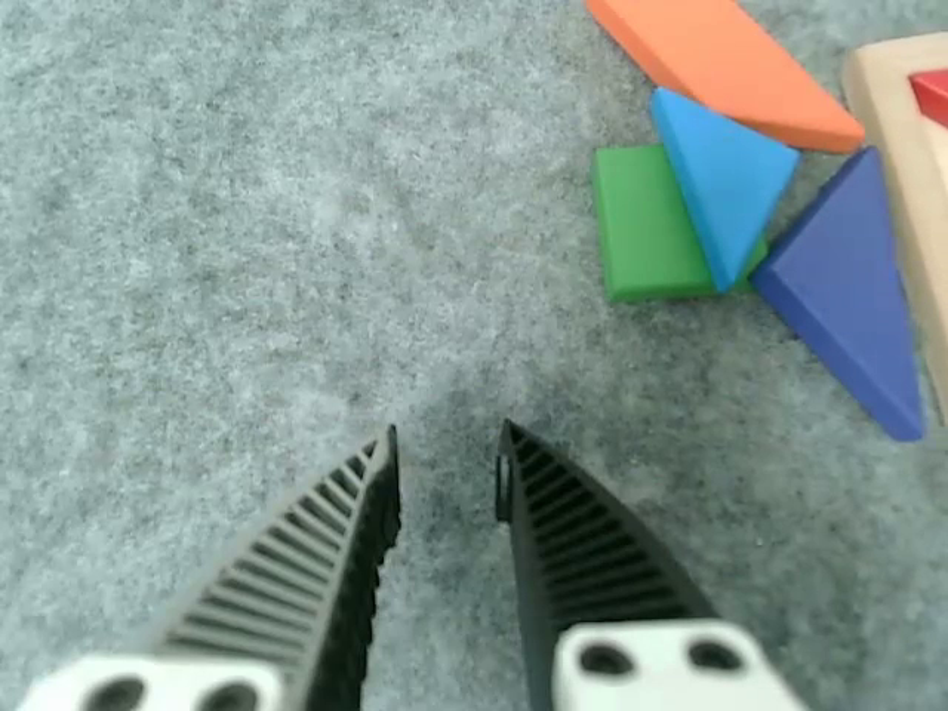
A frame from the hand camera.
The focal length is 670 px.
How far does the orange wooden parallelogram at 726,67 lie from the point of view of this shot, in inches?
Its depth is about 5.8 inches.
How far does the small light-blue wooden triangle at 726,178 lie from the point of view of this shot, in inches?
Its depth is about 5.4 inches.
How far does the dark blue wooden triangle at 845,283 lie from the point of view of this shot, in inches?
Its depth is about 5.5 inches.
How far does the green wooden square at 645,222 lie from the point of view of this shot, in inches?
Its depth is about 5.6 inches.
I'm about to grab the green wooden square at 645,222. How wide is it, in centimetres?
Looks like 1.8 centimetres.
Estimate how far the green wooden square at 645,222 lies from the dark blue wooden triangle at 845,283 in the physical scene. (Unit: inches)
Estimated: 1.7 inches.
